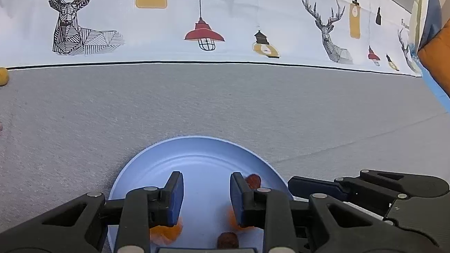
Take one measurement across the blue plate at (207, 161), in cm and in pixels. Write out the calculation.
Real size: about 11.5 cm
Opposite edges: (165, 140), (224, 231)
Size in the image = sqrt((224 - 165)^2 + (231 - 140)^2) = 108 px
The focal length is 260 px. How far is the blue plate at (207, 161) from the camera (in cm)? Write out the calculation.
Distance = focal length * real size / size in the image = 260 * 11.5 / 108 = 27.7 cm
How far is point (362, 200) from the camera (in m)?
0.160
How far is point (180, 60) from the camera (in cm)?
41.8
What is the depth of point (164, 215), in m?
0.100
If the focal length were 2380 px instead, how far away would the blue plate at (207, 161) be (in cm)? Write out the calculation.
Distance = focal length * real size / size in the image = 2380 * 11.5 / 108 = 253.4 cm
